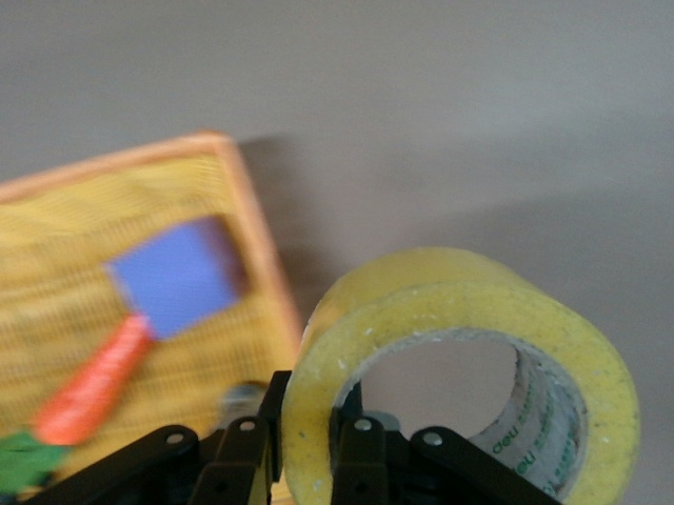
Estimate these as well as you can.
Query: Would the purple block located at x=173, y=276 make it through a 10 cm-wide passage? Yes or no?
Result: yes
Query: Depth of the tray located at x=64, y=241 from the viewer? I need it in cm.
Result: The depth is 31.8 cm.
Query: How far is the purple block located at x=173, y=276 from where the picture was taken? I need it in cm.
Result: I'd estimate 26.2 cm.
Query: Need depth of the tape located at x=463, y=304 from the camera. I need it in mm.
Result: Roughly 117 mm.
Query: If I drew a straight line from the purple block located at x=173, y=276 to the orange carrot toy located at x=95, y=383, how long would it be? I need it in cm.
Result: The distance is about 12.3 cm.
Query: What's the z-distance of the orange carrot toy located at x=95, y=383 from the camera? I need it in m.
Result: Around 0.307 m.
